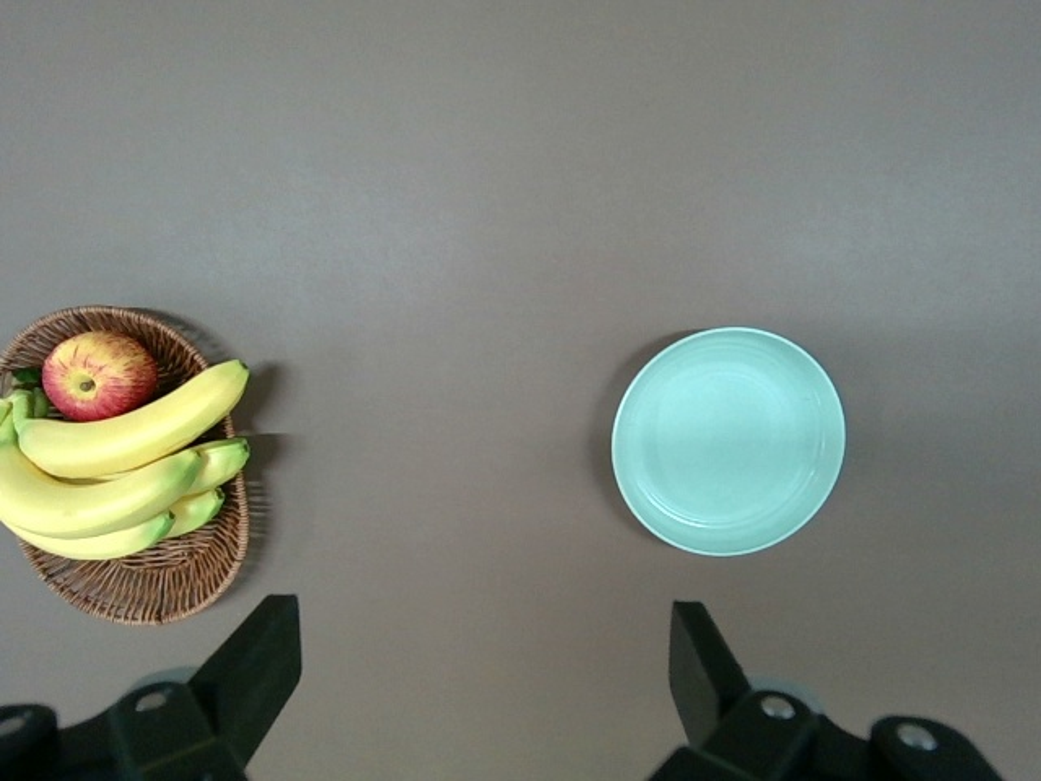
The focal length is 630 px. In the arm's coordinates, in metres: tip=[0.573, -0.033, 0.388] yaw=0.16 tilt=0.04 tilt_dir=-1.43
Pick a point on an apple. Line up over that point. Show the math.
Apple: at (100, 375)
Spot straight below the gripper: (514, 413)
Gap right in the image ≈ -0.313 m
Gap up in the image ≈ 0.045 m
Image right, in the arm's axes = (cos(yaw), sin(yaw)) = (cos(0.16), sin(0.16)) = (0.987, 0.159)
Image up, in the arm's axes = (-sin(yaw), cos(yaw)) = (-0.159, 0.987)
Move = gap right × image right + gap up × image up = -0.313 × (0.987, 0.159) + 0.045 × (-0.159, 0.987) = (-0.316, -0.005) m
Target = tip + move = (0.573, -0.033) + (-0.316, -0.005) = (0.257, -0.038) m
Length of the move = √((-0.316)² + (-0.005)²) = 0.316 m
Lined up before moving (within 0.02 m)? 0.316 ≥ 0.02, so no
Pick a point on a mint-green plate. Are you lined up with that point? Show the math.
Mint-green plate: at (727, 440)
Spot straight below the gripper: (514, 413)
Gap right in the image ≈ 0.186 m
Gap up in the image ≈ -0.026 m
Image right, in the arm's axes = (cos(yaw), sin(yaw)) = (cos(0.16), sin(0.16)) = (0.987, 0.159)
Image up, in the arm's axes = (-sin(yaw), cos(yaw)) = (-0.159, 0.987)
Move = gap right × image right + gap up × image up = 0.186 × (0.987, 0.159) + (-0.026) × (-0.159, 0.987) = (0.188, 0.004) m
Target = tip + move = (0.573, -0.033) + (0.188, 0.004) = (0.761, -0.029) m
Length of the move = √(0.188² + 0.004²) = 0.188 m
Lined up (within 0.02 m)? 0.188 ≥ 0.02, so no
